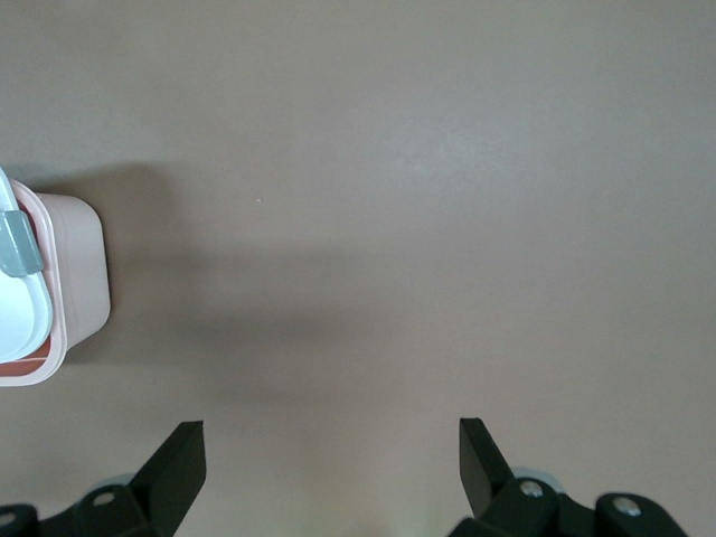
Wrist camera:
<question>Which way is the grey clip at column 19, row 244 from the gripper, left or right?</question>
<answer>left</answer>
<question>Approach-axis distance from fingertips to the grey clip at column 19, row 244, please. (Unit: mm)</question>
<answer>284</answer>
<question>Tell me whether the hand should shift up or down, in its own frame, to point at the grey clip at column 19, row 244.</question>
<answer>up</answer>
